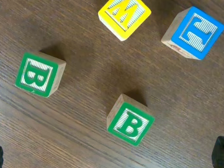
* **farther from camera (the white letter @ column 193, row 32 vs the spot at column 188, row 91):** The spot at column 188, row 91
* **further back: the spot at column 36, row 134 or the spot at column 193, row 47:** The spot at column 36, row 134
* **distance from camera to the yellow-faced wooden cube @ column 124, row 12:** 15 cm
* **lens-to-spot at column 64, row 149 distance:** 21 cm
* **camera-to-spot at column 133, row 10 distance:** 15 cm
